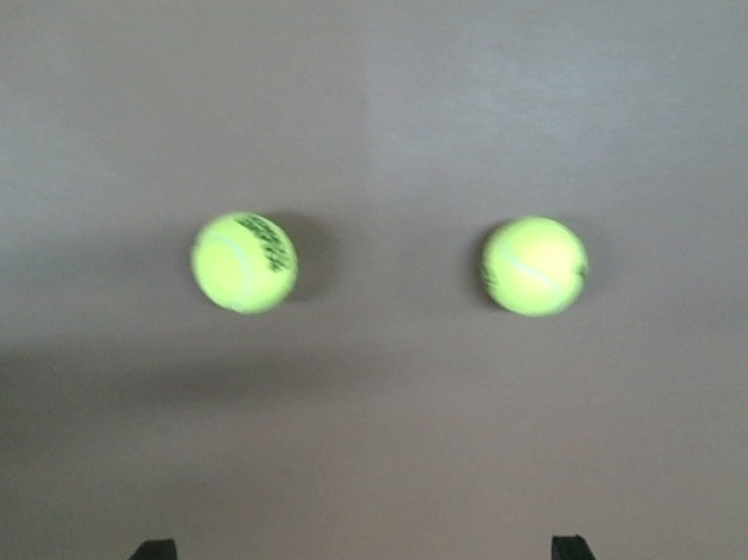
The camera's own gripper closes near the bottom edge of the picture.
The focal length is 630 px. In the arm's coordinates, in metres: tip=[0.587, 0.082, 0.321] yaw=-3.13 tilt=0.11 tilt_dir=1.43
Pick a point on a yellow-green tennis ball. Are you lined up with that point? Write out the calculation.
Yellow-green tennis ball: at (245, 260)
Going straight down, the gripper lands at: (395, 303)
Error right in the picture: about -0.095 m
Error up in the picture: about 0.043 m
Picture right, in the arm's axes = (cos(yaw), sin(yaw)) = (cos(-3.13), sin(-3.13)) = (-1.000, -0.012)
Picture up, in the arm's axes = (-sin(yaw), cos(yaw)) = (0.012, -1.000)
Move = error right * picture right + error up * picture up = -0.095 * (-1.000, -0.012) + 0.043 * (0.012, -1.000) = (0.096, -0.042) m
New position = tip + move = (0.587, 0.082) + (0.096, -0.042) = (0.683, 0.040) m
Length of the move = sqrt(0.096^2 + (-0.042)^2) = 0.105 m
Lined up (within 0.02 m)? 0.105 >= 0.02, so no
